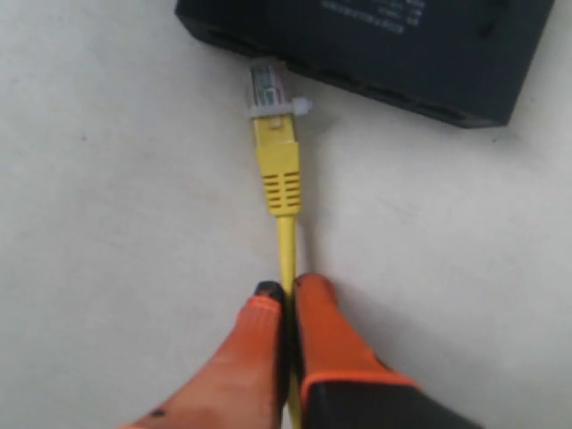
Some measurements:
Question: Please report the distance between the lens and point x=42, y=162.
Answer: I'd estimate 5.0 in.

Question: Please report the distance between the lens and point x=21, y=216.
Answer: I'd estimate 5.1 in.

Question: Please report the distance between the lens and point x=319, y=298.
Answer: I'd estimate 4.0 in.

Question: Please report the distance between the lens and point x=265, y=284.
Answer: I'd estimate 4.4 in.

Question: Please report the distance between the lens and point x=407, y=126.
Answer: I'd estimate 5.0 in.

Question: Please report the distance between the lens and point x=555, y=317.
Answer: I'd estimate 5.3 in.

